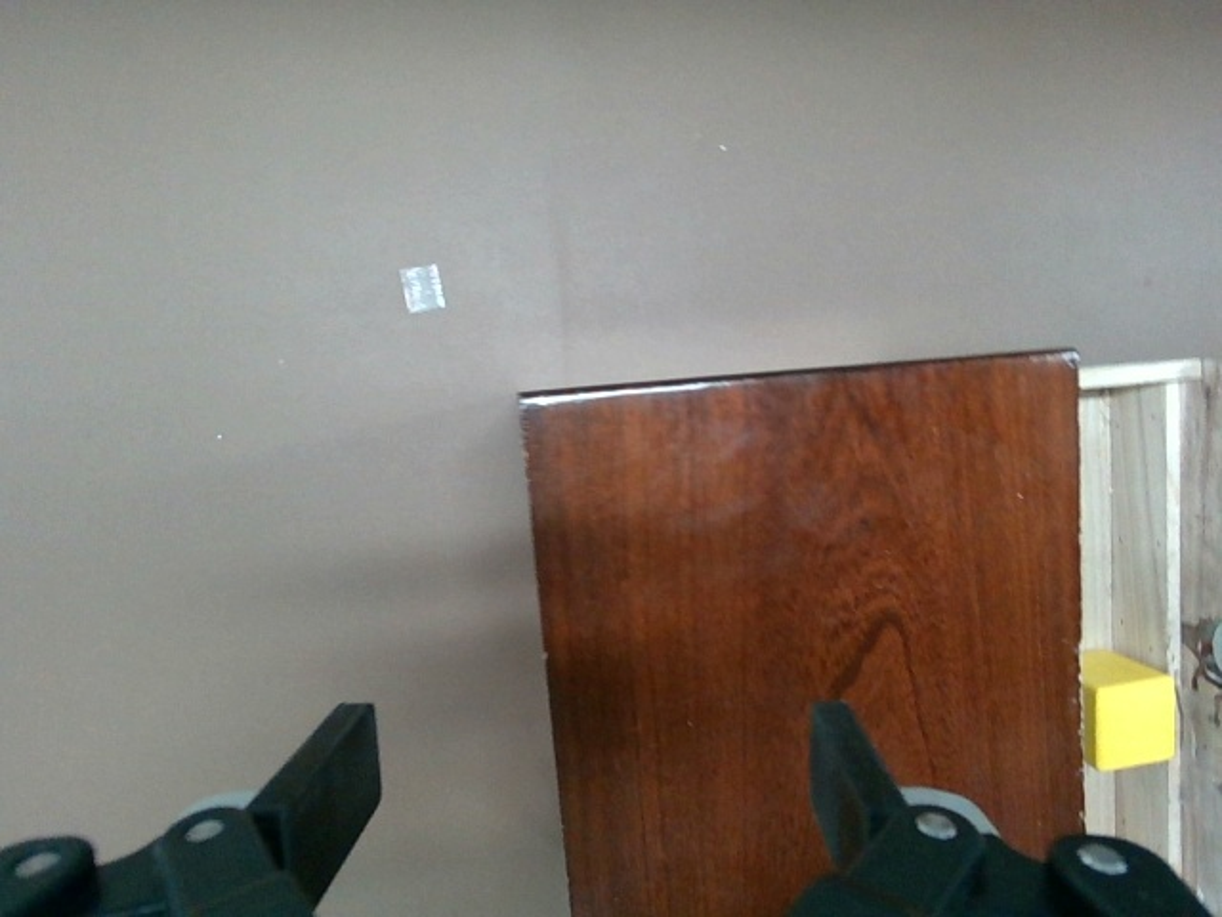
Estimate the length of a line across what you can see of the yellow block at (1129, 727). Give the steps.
Actual span ≈ 5.9 cm
Edge pixels: (1129, 660), (1129, 767)
Span in the image = 767 − 660 = 107 px
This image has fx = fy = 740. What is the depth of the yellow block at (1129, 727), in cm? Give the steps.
Distance = focal length × actual span / span in the image = 740 × 5.9 / 107 = 40.8 cm
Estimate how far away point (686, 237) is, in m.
0.521
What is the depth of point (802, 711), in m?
0.339
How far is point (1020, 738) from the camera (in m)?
0.354
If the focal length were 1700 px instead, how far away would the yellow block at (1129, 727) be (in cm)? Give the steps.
Distance = focal length × actual span / span in the image = 1700 × 5.9 / 107 = 93.7 cm
